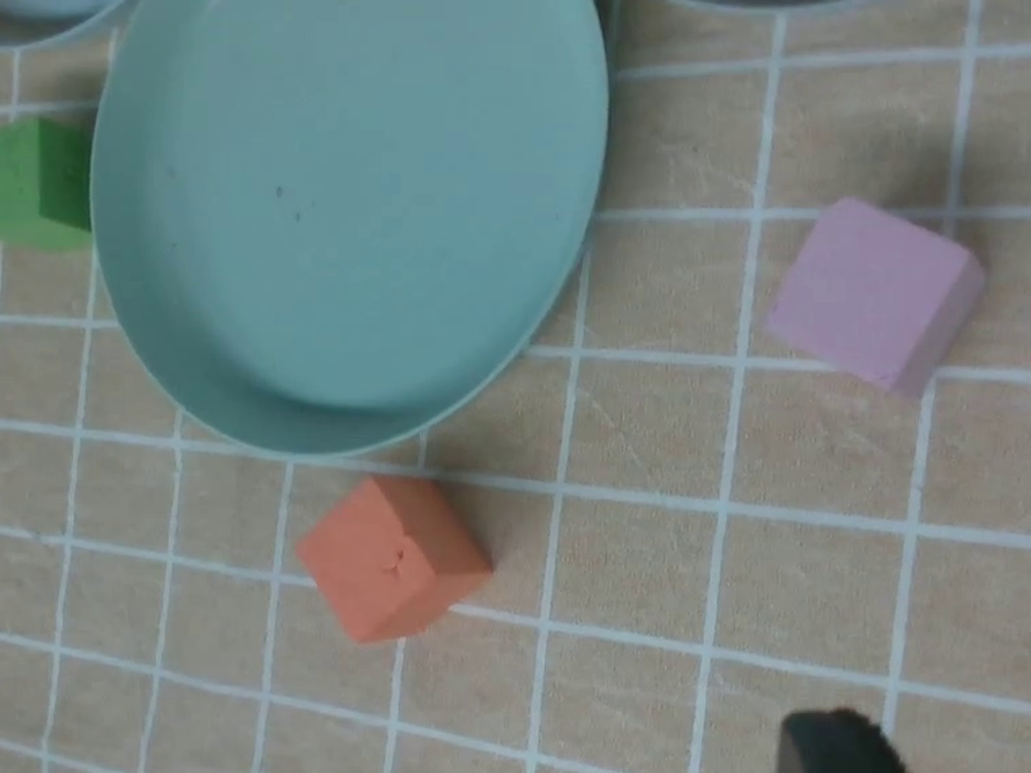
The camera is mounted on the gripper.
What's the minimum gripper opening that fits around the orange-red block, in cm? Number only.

4.6

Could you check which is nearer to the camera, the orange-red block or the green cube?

orange-red block

